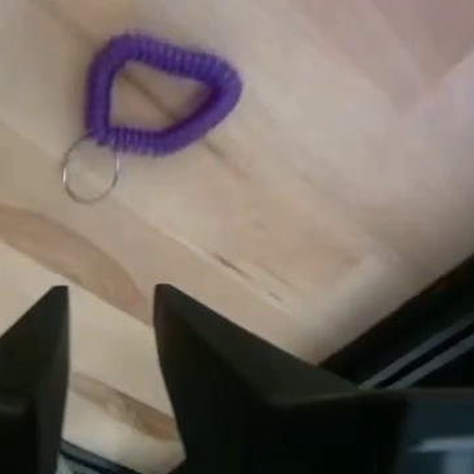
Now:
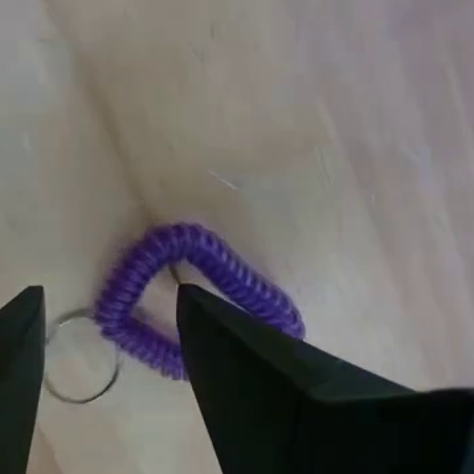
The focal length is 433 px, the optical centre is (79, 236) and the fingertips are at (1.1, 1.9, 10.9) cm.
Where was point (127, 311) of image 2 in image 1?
[108, 121]
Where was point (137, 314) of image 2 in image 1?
[116, 122]
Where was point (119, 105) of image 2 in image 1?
out of view
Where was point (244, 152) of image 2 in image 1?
out of view
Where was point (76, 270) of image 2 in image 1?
[56, 106]
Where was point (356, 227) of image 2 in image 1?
out of view
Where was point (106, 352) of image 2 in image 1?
[104, 159]
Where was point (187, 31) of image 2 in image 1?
out of view
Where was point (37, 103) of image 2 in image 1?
out of view
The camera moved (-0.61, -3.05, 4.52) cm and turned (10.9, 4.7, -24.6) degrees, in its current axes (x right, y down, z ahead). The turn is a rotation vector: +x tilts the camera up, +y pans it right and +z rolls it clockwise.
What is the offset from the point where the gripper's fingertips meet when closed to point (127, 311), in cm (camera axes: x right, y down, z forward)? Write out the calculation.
In image 1: (108, 121)
Lens distortion: small
Corrected for the turn = (108, 121) rotated by (-10.9, -4.7, 24.6) degrees = (100, 218)
Shift in y = 218 - 311 = -93 px
Pixels from centre = 218 - 236 = -18 px
Depth = (focal length * move down - pixels from centre * move ahead) / shift = (433 * (-3.05) - (-18) * 4.52) / (-93) = (-1320.65 - (-81.36)) / (-93) = -1239.29 / (-93) = 13.3 cm
Right of the camera = (x - centre x) * depth / focal length = (127 - 79) * 13.3 / 433 = 1.5 cm
Down from the camera = (y - centre y) * depth / focal length = (311 - 236) * 13.3 / 433 = 2.3 cm
From the fingertips = (right, down, depth) - fingertips = (1.5, 2.3, 13.3) - (1.1, 1.9, 10.9) = (0.4, 0.4, 2.4) cm
Would closing now pinch that exact spot? no
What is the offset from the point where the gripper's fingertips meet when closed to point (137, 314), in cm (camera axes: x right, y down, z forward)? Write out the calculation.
In image 1: (116, 122)
Lens distortion: small
Corrected for the turn = (116, 122) rotated by (-10.9, -4.7, 24.6) degrees = (106, 222)
Shift in y = 222 - 314 = -92 px
Pixels from centre = 222 - 236 = -14 px
Depth = (focal length * move down - pixels from centre * move ahead) / shift = (433 * (-3.05) - (-14) * 4.52) / (-92) = (-1320.65 - (-63.28)) / (-92) = -1257.37 / (-92) = 13.7 cm
Right of the camera = (x - centre x) * depth / focal length = (137 - 79) * 13.7 / 433 = 1.8 cm
Down from the camera = (y - centre y) * depth / focal length = (314 - 236) * 13.7 / 433 = 2.5 cm
From the fingertips = (right, down, depth) - fingertips = (1.8, 2.5, 13.7) - (1.1, 1.9, 10.9) = (0.7, 0.6, 2.8) cm
Would closing now pinch that exact spot? no
